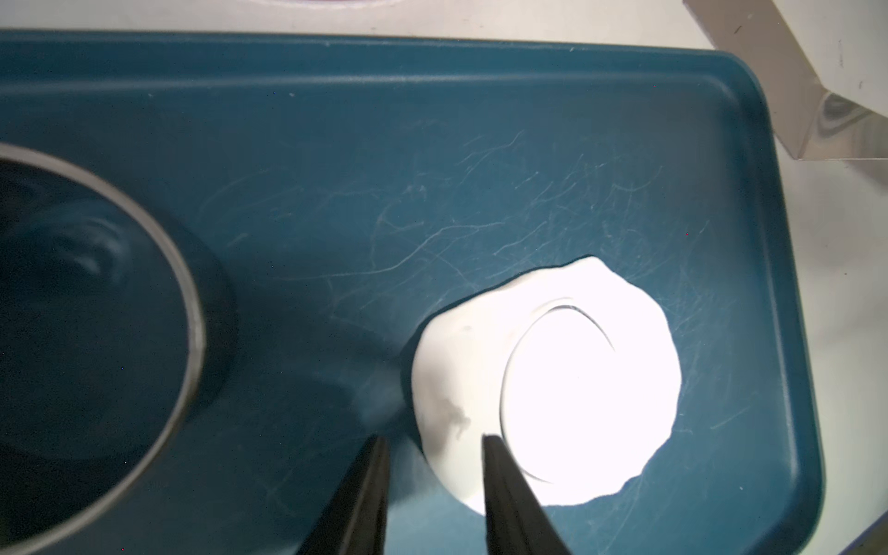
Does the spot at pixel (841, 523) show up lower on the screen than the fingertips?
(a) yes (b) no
a
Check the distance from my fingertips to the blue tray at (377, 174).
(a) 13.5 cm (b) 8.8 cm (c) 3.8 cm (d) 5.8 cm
b
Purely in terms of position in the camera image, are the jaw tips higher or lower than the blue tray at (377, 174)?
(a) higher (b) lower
b
